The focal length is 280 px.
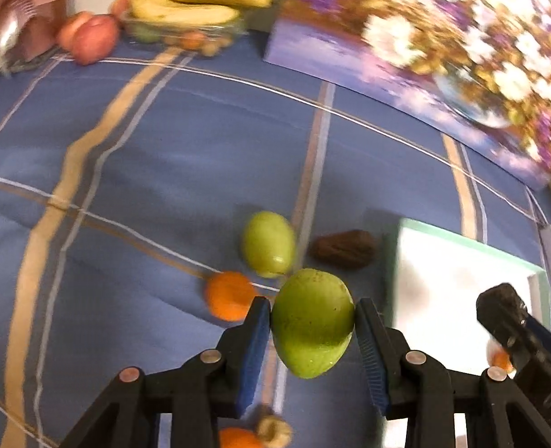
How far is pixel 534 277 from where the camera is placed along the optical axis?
0.882 ft

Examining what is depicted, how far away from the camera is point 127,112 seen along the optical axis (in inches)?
10.01

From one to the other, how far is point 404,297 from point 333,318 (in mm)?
160

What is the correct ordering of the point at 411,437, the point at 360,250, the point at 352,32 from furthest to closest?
the point at 352,32 → the point at 360,250 → the point at 411,437

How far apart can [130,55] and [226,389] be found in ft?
1.37

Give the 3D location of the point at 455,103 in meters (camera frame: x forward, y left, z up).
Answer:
(0.317, -0.259, 0.182)

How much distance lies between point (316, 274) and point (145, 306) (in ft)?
0.46

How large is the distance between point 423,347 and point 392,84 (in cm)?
33.2

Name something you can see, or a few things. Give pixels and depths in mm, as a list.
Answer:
- small yellowish fruit (276, 433): 149 mm
- green fruit (312, 322): 103 mm
- brown dried fruit (343, 248): 217 mm
- blue plaid tablecloth (170, 166): 238 mm

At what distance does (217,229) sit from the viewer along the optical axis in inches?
8.76

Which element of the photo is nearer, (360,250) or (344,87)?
(360,250)

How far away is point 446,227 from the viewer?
27.0 centimetres

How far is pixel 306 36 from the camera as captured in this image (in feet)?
0.99

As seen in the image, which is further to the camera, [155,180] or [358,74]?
[358,74]

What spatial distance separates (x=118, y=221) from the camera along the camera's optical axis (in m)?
0.21

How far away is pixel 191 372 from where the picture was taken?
0.07 meters

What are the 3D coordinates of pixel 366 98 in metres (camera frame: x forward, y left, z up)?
(0.347, -0.123, 0.177)

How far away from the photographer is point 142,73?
11.26 inches
